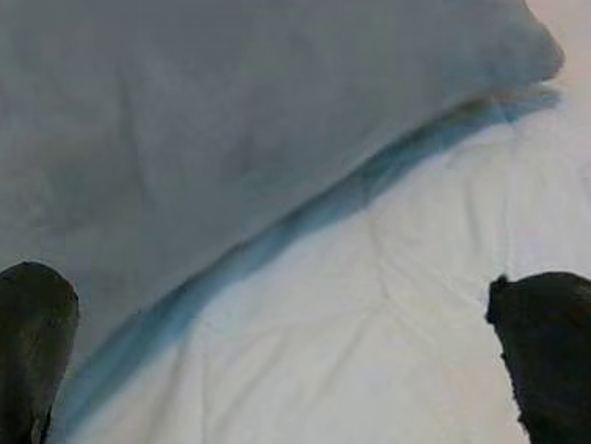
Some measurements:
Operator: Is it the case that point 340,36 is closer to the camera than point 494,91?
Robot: yep
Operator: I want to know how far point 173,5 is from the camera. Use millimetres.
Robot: 281 mm
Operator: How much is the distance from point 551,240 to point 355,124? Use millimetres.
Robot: 107 mm
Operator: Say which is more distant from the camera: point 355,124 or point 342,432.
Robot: point 355,124
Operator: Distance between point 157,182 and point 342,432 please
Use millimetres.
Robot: 132 mm
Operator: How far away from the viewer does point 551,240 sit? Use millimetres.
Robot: 311 mm
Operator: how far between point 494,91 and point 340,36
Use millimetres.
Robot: 106 mm
